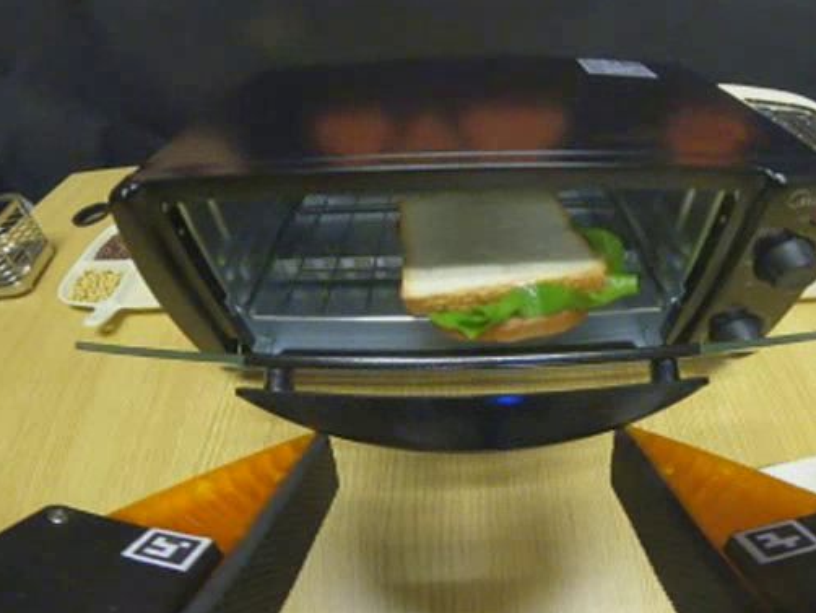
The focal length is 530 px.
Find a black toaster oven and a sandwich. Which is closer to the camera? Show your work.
Black toaster oven: at (303, 234), depth ≈ 40.5 cm
Sandwich: at (504, 270), depth ≈ 27.7 cm
Comparison: 27.7 < 40.5
Closer to the camera: sandwich
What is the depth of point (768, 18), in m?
0.53
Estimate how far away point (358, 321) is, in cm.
31.7
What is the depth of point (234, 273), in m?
0.29
